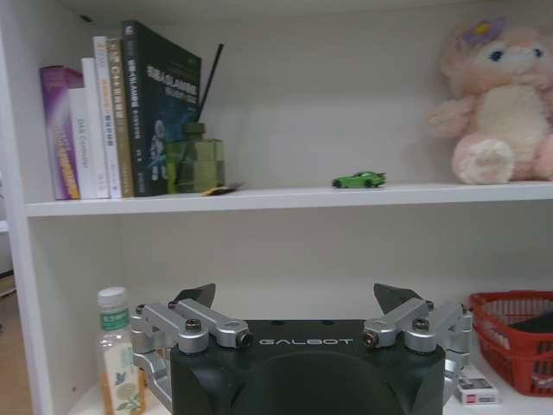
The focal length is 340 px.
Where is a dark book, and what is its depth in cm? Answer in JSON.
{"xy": [162, 71], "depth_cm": 54.9}
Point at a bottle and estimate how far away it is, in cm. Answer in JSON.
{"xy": [122, 379], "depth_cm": 51.2}
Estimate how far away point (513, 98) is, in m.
0.521
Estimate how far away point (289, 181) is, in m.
0.682
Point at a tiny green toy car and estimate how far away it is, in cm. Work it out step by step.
Position in the image: (364, 179)
Endpoints: (332, 181), (385, 178)
Span in the image = √((385 − 332)² + (181 − 178)²) = 53 px
True span ≈ 7.9 cm
Distance from the camera = focal length × true span ÷ span in the image = 340 × 7.9 ÷ 53 = 50.7 cm
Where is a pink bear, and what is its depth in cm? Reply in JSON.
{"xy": [496, 65], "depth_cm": 53.1}
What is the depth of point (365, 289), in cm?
69.9
